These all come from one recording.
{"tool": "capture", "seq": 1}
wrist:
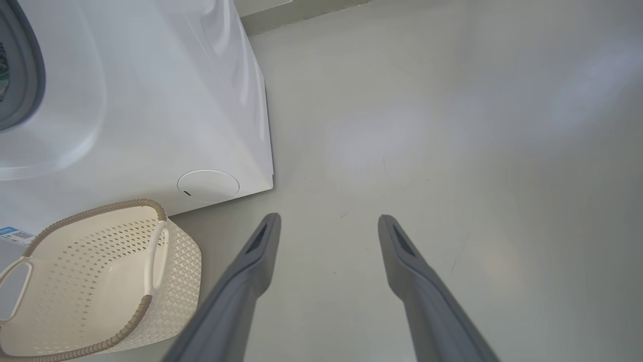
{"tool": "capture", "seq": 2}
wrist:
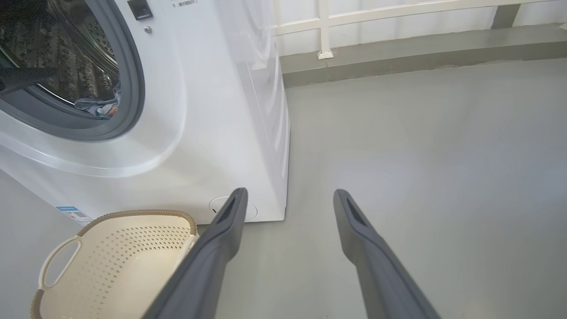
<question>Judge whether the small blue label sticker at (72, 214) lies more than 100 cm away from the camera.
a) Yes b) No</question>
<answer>b</answer>
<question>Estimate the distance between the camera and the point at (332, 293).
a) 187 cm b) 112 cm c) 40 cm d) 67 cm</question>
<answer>c</answer>
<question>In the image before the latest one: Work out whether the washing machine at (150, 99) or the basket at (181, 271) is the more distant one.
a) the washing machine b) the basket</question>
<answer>b</answer>
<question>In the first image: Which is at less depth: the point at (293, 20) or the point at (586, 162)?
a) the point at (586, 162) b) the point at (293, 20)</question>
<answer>a</answer>
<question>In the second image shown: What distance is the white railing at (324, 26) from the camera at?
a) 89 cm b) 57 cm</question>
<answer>a</answer>
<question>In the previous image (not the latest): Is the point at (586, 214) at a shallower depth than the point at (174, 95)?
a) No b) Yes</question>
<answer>a</answer>
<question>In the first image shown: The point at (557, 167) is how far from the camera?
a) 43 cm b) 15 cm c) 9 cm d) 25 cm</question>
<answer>a</answer>
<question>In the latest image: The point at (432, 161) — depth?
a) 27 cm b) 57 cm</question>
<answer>b</answer>
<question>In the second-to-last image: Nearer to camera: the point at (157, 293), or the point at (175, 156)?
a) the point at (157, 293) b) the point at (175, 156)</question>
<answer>a</answer>
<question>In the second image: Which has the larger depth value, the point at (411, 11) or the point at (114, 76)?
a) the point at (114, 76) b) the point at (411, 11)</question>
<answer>b</answer>
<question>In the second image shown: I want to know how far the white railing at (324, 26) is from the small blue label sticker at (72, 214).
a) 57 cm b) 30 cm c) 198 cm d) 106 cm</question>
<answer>d</answer>
